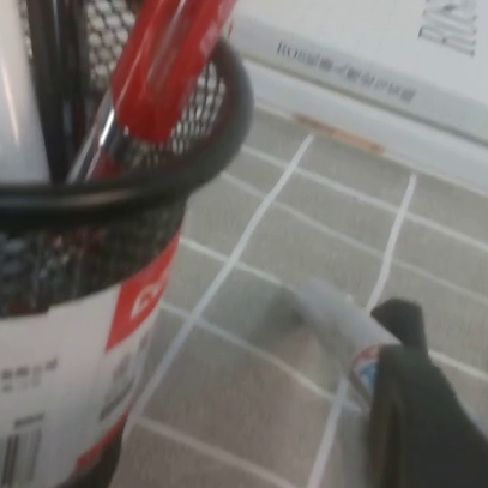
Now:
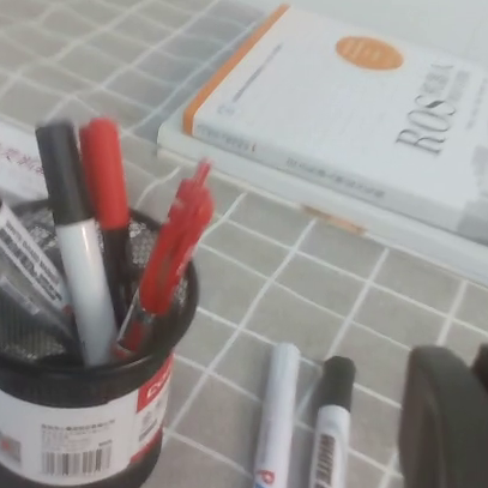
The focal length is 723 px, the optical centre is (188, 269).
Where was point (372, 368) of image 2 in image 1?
[438, 324]
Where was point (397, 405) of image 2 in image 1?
[484, 379]
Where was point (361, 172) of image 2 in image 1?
[383, 62]
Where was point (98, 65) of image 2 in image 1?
out of view
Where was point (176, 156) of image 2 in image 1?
hidden
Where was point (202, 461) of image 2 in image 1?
[195, 470]
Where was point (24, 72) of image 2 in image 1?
out of view
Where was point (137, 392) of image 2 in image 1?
[114, 296]
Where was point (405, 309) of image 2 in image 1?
[458, 249]
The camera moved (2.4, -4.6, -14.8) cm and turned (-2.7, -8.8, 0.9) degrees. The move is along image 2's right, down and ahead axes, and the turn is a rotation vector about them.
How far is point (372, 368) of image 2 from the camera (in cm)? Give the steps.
Same point in image 1: (438, 324)
Lens distortion: small
With the camera's turn undone = (438, 324) rotated by (2.7, 8.8, -0.9) degrees = (570, 287)
Shift in x = 570 − 372 = 198 px
Pixels from centre = 570 − 188 = 382 px
Depth = (focal length × move right − pixels from centre × move ahead) ÷ shift = (723 × 2.4 − 382 × (-14.8)) ÷ 198 = (1735.2 − (-5653.6)) ÷ 198 = 7388.8 ÷ 198 = 37.3 cm
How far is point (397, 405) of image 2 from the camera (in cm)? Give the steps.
Same point in image 1: (484, 379)
Lens distortion: small
With the camera's turn undone = (484, 379) rotated by (2.7, 8.8, -0.9) degrees = (623, 346)
Shift in x = 623 − 397 = 226 px
Pixels from centre = 623 − 188 = 435 px
Depth = (focal length × move right − pixels from centre × move ahead) ÷ shift = (723 × 2.4 − 435 × (-14.8)) ÷ 226 = (1735.2 − (-6438)) ÷ 226 = 8173.2 ÷ 226 = 36.2 cm
